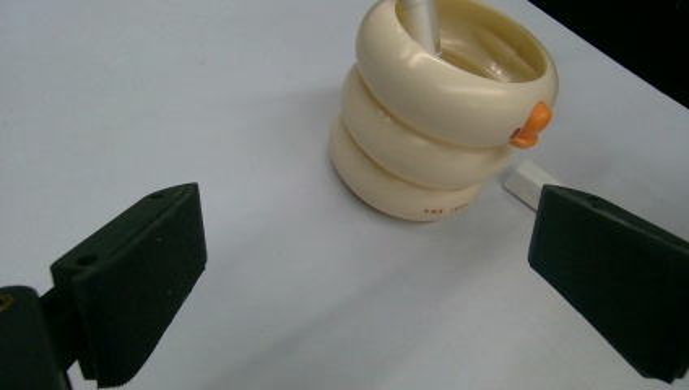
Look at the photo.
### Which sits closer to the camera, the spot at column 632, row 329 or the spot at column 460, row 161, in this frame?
the spot at column 632, row 329

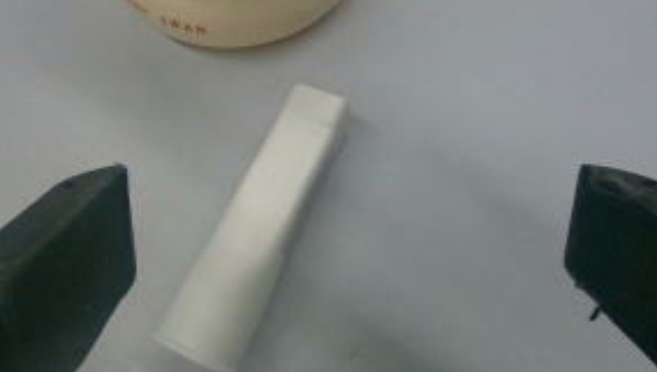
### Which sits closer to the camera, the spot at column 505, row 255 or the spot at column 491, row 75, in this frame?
the spot at column 505, row 255

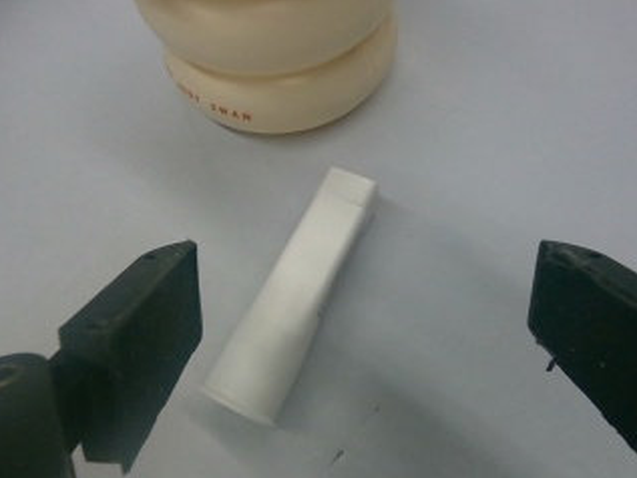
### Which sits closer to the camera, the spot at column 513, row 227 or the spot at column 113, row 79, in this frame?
the spot at column 513, row 227

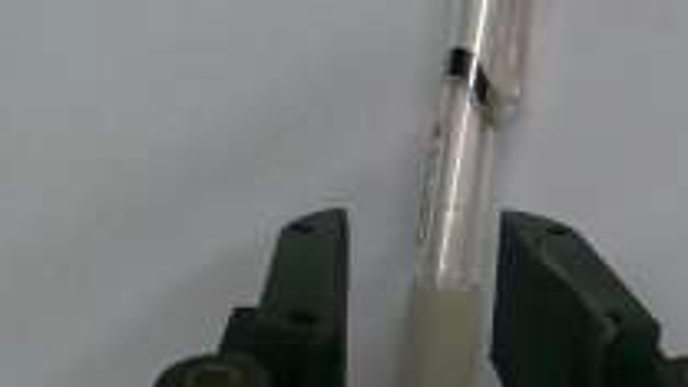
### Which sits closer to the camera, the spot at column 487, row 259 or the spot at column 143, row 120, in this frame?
the spot at column 487, row 259

